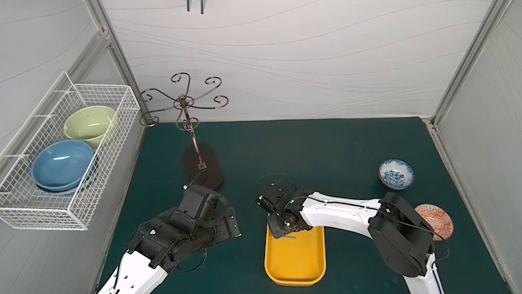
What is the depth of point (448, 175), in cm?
108.4
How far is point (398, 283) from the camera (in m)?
0.840
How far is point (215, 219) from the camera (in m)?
0.664
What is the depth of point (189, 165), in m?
1.074
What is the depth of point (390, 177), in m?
1.059
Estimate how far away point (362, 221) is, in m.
0.548
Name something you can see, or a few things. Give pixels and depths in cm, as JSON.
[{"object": "bronze hook stand", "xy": [203, 167], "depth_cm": 107.2}, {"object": "blue white patterned bowl", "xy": [397, 174], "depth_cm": 105.8}]
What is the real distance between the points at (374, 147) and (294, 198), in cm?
58.2
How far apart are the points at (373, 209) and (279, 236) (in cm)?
35.6
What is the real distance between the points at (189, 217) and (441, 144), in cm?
106.7
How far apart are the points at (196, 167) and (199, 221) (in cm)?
53.4
